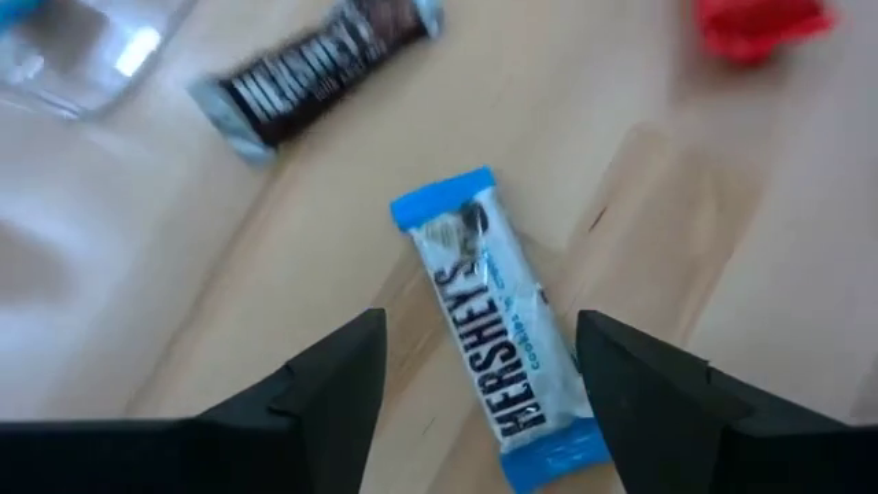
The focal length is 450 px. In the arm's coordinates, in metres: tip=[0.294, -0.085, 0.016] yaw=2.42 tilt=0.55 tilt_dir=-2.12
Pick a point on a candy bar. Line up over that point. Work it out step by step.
Candy bar: at (506, 327)
Where the gripper would land: (485, 329)
Error right in the picture ~ 0.006 m
Error up in the picture ~ 0.000 m
Picture right, in the arm's axes = (cos(yaw), sin(yaw)) = (cos(2.42), sin(2.42)) = (-0.751, 0.661)
Picture up, in the arm's axes = (-sin(yaw), cos(yaw)) = (-0.661, -0.751)
Move = error right * picture right + error up * picture up = 0.006 * (-0.751, 0.661) + 0.000 * (-0.661, -0.751) = (-0.005, 0.004) m
New position = tip + move = (0.294, -0.085) + (-0.005, 0.004) = (0.289, -0.081) m
Length of the move = sqrt((-0.005)**2 + 0.004**2) = 0.006 m
Lined up before moving (within 0.02 m)? 0.006 < 0.02, so yes
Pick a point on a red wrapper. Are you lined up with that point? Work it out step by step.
Red wrapper: at (760, 25)
Where the gripper would land: (485, 329)
Error right in the picture ~ 0.080 m
Error up in the picture ~ 0.083 m
Picture right, in the arm's axes = (cos(yaw), sin(yaw)) = (cos(2.42), sin(2.42)) = (-0.751, 0.661)
Picture up, in the arm's axes = (-sin(yaw), cos(yaw)) = (-0.661, -0.751)
Move = error right * picture right + error up * picture up = 0.080 * (-0.751, 0.661) + 0.083 * (-0.661, -0.751) = (-0.115, -0.009) m
New position = tip + move = (0.294, -0.085) + (-0.115, -0.009) = (0.179, -0.094) m
Length of the move = sqrt((-0.115)**2 + (-0.009)**2) = 0.115 m
Lined up (within 0.02 m)? 0.115 >= 0.02, so no
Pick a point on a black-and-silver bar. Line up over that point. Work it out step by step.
Black-and-silver bar: at (318, 65)
Where the gripper would land: (485, 329)
Error right in the picture ~ -0.051 m
Error up in the picture ~ 0.084 m
Picture right, in the arm's axes = (cos(yaw), sin(yaw)) = (cos(2.42), sin(2.42)) = (-0.751, 0.661)
Picture up, in the arm's axes = (-sin(yaw), cos(yaw)) = (-0.661, -0.751)
Move = error right * picture right + error up * picture up = -0.051 * (-0.751, 0.661) + 0.084 * (-0.661, -0.751) = (-0.017, -0.097) m
New position = tip + move = (0.294, -0.085) + (-0.017, -0.097) = (0.277, -0.182) m
Length of the move = sqrt((-0.017)**2 + (-0.097)**2) = 0.098 m
Lined up before moving (within 0.02 m)? 0.098 >= 0.02, so no
